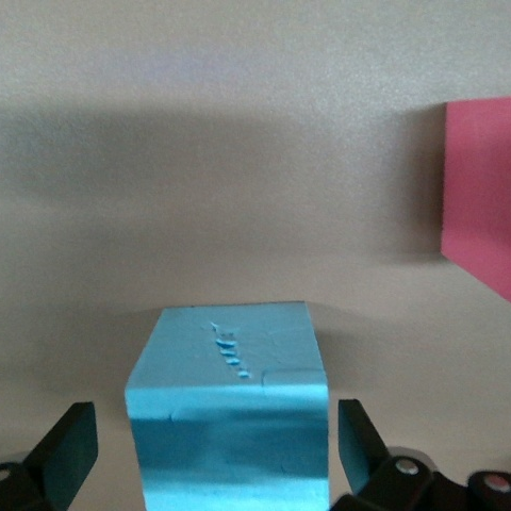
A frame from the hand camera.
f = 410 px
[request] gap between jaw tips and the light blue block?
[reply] 5 centimeters
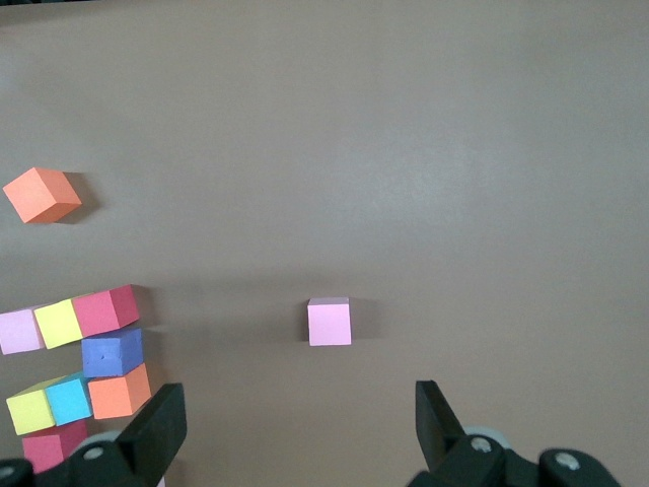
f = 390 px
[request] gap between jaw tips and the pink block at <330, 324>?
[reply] 40 centimeters
